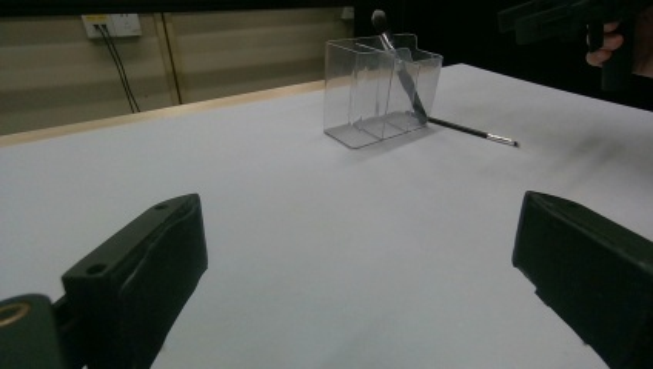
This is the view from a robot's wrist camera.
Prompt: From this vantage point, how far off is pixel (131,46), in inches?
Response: 48.7 in

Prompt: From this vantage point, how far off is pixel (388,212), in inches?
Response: 10.6 in

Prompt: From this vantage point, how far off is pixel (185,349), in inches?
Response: 6.6 in

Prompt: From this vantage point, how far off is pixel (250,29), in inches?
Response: 57.8 in

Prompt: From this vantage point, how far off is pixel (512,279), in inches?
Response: 8.5 in

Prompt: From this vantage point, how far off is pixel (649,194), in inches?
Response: 12.2 in

